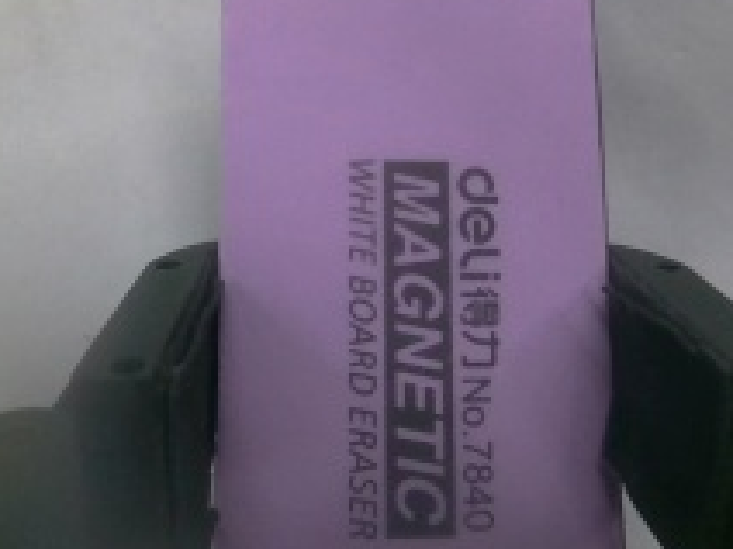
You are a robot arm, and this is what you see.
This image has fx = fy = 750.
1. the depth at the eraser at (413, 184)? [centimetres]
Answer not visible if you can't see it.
8.4 cm or so.
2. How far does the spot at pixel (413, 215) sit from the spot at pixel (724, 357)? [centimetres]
Roughly 3.4 cm in a straight line.
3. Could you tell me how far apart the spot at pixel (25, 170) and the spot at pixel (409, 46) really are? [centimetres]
My estimate is 8.4 cm.
